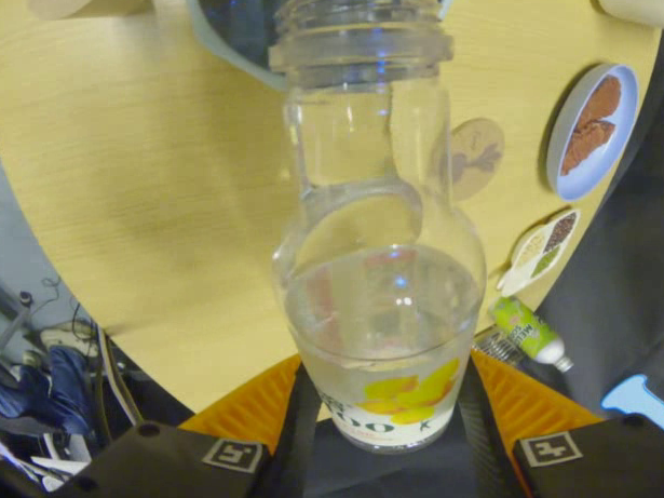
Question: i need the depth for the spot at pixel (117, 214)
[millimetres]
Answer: Roughly 205 millimetres from the viewpoint.

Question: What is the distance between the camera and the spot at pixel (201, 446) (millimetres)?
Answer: Close to 75 millimetres.

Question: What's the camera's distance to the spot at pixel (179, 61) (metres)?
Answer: It's 0.153 metres away.

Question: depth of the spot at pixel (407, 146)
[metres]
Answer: Roughly 0.072 metres from the viewpoint.

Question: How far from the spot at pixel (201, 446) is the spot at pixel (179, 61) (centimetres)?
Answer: Best guess: 19.6 centimetres.

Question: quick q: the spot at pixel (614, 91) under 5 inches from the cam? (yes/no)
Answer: No.

